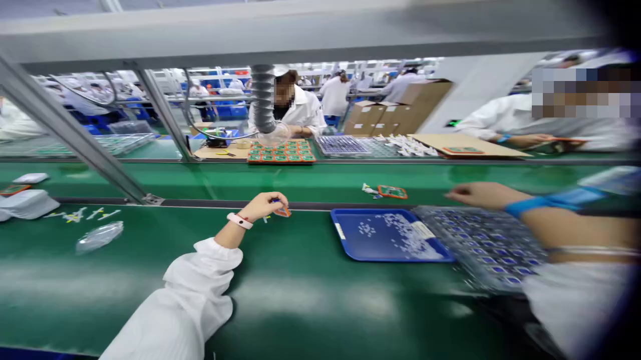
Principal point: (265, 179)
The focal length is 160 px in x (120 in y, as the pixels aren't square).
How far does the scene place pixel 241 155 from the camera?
0.821 meters

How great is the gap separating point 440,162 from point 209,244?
116.1 cm

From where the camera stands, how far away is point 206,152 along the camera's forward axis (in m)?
0.863

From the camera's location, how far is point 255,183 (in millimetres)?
983

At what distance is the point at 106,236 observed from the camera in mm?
432

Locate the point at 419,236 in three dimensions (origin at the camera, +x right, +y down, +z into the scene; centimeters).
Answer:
(39.3, 19.2, 39.8)

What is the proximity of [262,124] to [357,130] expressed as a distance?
2.698 meters

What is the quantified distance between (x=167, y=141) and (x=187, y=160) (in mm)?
517

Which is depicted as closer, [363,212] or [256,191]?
[363,212]

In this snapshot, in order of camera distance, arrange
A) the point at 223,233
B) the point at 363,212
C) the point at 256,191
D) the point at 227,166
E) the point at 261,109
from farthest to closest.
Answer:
1. the point at 256,191
2. the point at 227,166
3. the point at 261,109
4. the point at 363,212
5. the point at 223,233

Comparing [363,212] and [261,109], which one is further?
[261,109]

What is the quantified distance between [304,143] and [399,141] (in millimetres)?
575

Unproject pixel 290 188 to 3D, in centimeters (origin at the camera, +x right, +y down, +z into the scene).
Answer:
(16.3, 8.1, 104.1)

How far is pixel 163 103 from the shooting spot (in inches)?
21.95

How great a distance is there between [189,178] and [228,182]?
0.225 meters

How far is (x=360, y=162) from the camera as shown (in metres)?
0.796

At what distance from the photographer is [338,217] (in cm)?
43.6

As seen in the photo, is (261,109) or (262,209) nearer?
(262,209)

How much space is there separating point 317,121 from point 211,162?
766 millimetres

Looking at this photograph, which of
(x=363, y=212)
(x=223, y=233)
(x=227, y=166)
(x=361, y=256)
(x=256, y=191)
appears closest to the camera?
(x=223, y=233)

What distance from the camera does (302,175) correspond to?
1016 millimetres

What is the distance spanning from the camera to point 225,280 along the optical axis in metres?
0.271

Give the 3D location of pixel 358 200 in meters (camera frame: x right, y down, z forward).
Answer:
(0.696, 0.212, 1.173)
